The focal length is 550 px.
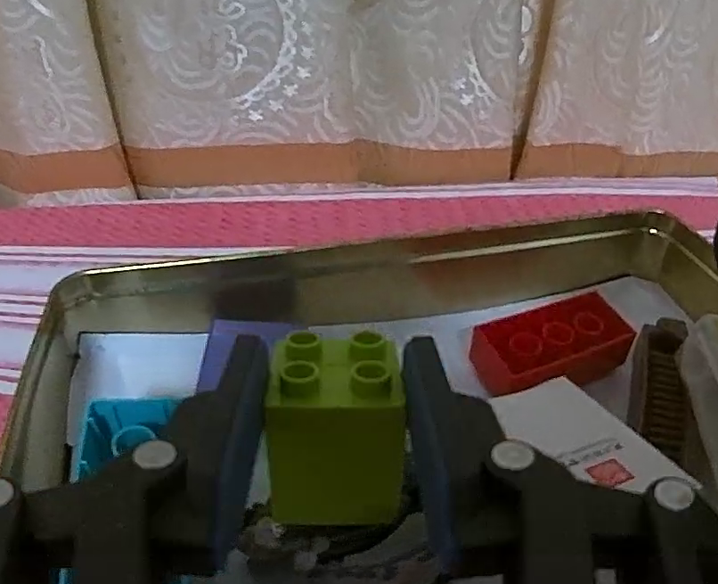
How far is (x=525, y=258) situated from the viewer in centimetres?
24.8

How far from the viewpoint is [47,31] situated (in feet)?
0.855

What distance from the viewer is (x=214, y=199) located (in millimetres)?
349

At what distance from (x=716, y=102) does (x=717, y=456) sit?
0.340 metres

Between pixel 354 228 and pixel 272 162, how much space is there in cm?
7.6

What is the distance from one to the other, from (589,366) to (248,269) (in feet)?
0.471

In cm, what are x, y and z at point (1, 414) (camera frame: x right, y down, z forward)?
(-15.2, 5.8, 19.5)

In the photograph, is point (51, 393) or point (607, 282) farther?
point (607, 282)

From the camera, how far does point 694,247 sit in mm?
232

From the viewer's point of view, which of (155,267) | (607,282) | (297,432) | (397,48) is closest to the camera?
(297,432)

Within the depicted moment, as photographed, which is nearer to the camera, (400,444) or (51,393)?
(400,444)

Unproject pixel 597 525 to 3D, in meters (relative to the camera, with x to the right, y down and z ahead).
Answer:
(0.035, 0.036, 0.070)

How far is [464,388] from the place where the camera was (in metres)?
0.218

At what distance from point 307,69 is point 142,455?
28.2 centimetres

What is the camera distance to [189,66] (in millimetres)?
300

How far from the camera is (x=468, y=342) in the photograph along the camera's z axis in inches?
9.38

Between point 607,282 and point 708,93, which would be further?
point 708,93

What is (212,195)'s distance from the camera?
35.5 centimetres

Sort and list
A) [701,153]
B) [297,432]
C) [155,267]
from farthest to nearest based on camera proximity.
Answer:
[701,153]
[155,267]
[297,432]

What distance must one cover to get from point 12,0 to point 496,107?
1.054 ft

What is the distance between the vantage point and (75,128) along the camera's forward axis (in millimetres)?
308

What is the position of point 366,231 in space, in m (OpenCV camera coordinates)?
(0.005, -0.036, 0.326)

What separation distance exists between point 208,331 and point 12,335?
10.9 cm
